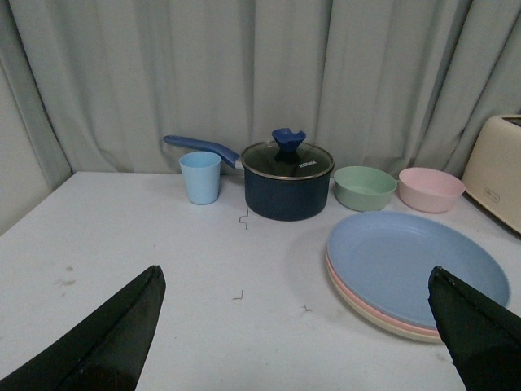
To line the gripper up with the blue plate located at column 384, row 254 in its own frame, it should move 18 cm to the right and 25 cm down.
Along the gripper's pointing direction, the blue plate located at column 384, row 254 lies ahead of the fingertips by 31 cm.
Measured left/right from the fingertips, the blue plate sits 18 cm to the right.
